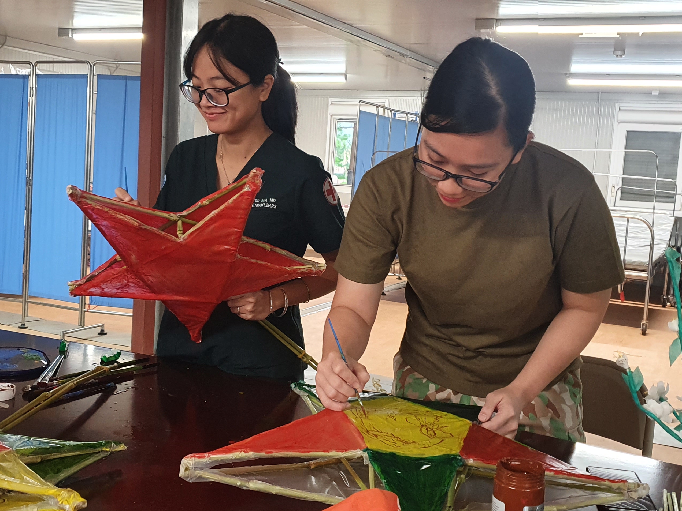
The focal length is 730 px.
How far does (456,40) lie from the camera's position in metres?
7.27

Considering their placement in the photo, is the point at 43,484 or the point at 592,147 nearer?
the point at 43,484

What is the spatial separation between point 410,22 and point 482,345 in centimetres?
565

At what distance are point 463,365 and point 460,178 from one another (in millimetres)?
448

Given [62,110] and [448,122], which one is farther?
[62,110]

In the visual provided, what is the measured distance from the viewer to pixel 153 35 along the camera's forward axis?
391cm

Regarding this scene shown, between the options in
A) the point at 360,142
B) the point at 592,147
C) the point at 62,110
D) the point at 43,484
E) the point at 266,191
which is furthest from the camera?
the point at 592,147

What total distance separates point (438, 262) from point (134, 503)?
2.40 ft

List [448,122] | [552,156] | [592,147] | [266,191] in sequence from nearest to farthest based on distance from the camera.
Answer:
1. [448,122]
2. [552,156]
3. [266,191]
4. [592,147]

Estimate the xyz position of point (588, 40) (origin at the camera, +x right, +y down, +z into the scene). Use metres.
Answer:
(2.31, -2.01, 6.80)

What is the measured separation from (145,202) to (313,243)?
257 cm

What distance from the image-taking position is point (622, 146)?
10116 mm

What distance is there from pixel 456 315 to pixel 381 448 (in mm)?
479

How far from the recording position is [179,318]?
1.60m

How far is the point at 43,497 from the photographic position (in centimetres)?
90

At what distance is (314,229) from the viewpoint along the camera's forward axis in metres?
1.77

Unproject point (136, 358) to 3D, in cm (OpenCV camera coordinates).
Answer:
(-47, 24, 168)

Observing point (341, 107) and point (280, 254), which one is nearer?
point (280, 254)

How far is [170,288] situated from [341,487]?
2.09ft

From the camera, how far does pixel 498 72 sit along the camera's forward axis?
1.19 metres

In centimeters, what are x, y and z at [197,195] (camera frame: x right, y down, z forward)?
(-36, -15, 184)

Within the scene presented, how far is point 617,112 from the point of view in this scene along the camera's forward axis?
1008 centimetres

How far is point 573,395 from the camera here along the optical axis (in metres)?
1.52
